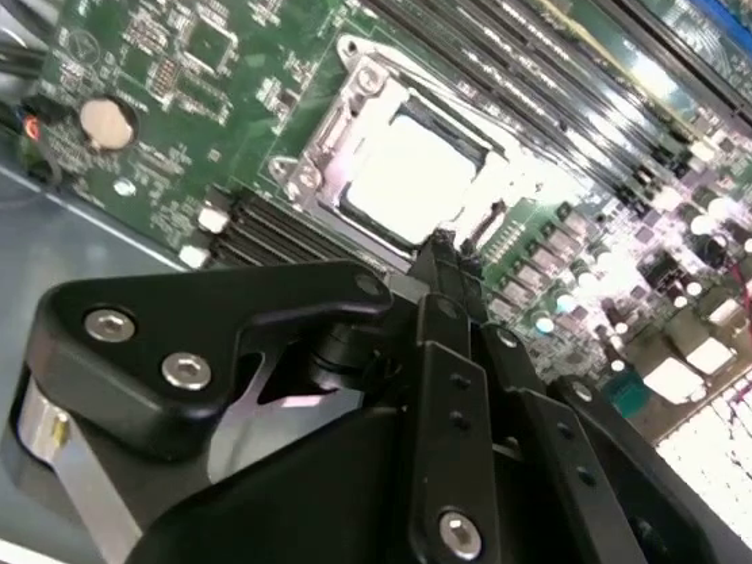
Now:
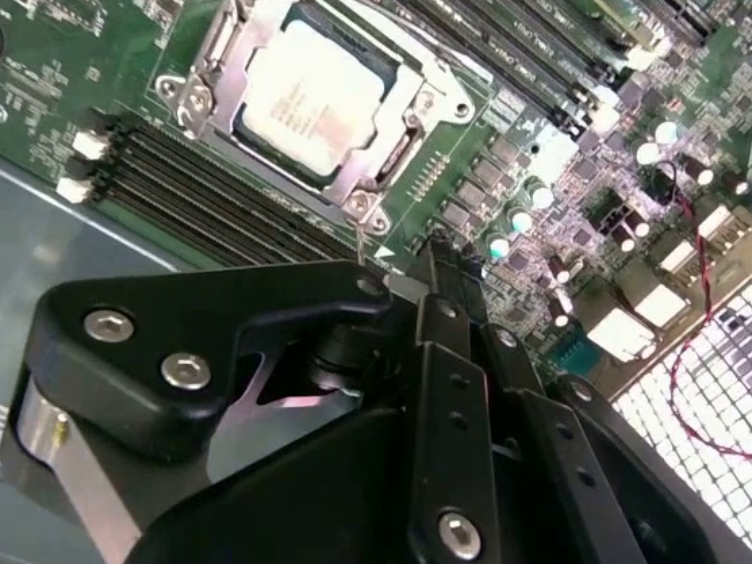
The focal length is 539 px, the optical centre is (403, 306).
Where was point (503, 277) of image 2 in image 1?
[565, 326]
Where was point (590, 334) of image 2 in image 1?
[645, 379]
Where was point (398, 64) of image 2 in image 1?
[486, 150]
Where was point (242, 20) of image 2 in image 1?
[354, 115]
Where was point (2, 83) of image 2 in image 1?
[132, 162]
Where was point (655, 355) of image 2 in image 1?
[704, 399]
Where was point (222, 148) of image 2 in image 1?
[324, 217]
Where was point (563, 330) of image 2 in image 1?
[618, 373]
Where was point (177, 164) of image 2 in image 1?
[283, 231]
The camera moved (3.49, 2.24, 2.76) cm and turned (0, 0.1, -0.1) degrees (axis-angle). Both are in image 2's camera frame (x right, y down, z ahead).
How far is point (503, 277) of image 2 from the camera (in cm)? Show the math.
In image 1: (565, 326)
Lens distortion: small
Corrected for the turn = (565, 326) rotated by (0, -0.1, 0.1) degrees = (564, 326)
Shift in x = 564 - 503 = 61 px
Pixels from centre = 564 - 403 = 161 px
Depth = (focal length · move right - pixels from centre · move ahead) / shift = (539 · 3.49 - 161 · 2.76) / 61 = (1881.11 - 444.36) / 61 = 1436.75 / 61 = 23.6 cm
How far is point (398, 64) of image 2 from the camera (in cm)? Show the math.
In image 1: (486, 150)
Lens distortion: small
Corrected for the turn = (486, 150) rotated by (0, -0.1, 0.1) degrees = (485, 150)
Shift in x = 485 - 398 = 87 px
Pixels from centre = 485 - 403 = 82 px
Depth = (focal length · move right - pixels from centre · move ahead) / shift = (539 · 3.49 - 82 · 2.76) / 87 = (1881.11 - 226.32) / 87 = 1654.79 / 87 = 19.0 cm
